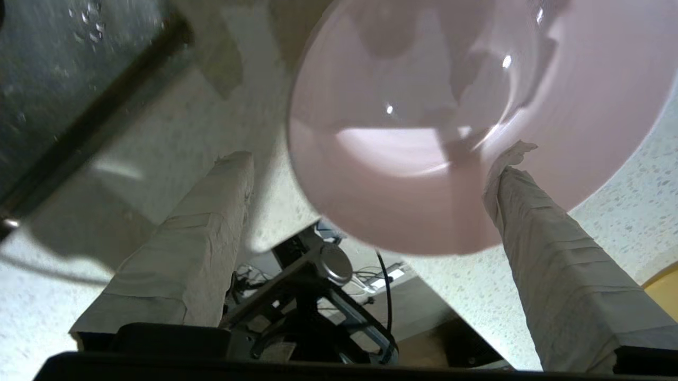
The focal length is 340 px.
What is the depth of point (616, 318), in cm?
7.2
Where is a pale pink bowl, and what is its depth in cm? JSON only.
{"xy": [450, 121], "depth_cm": 15.5}
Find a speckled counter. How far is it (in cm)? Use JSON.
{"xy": [609, 223], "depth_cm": 21.4}
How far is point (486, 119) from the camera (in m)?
0.154
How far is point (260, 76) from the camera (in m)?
0.140
